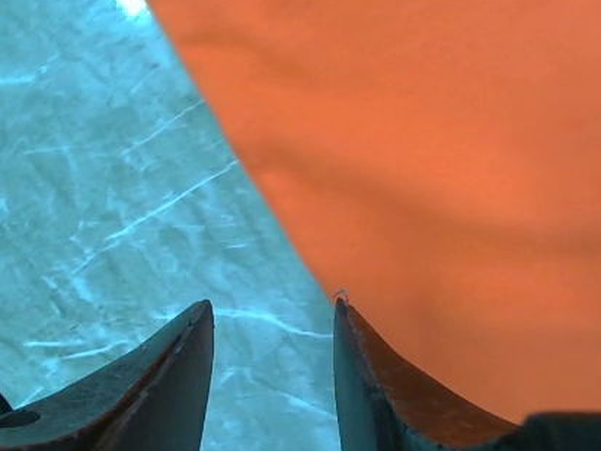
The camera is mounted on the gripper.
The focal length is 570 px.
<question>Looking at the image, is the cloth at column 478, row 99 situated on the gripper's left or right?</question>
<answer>Right.</answer>
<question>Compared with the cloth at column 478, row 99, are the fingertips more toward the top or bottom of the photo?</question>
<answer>Bottom.</answer>
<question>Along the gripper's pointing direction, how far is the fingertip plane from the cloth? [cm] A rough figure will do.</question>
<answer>7 cm.</answer>
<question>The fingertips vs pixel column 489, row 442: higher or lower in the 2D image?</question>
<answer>Higher.</answer>
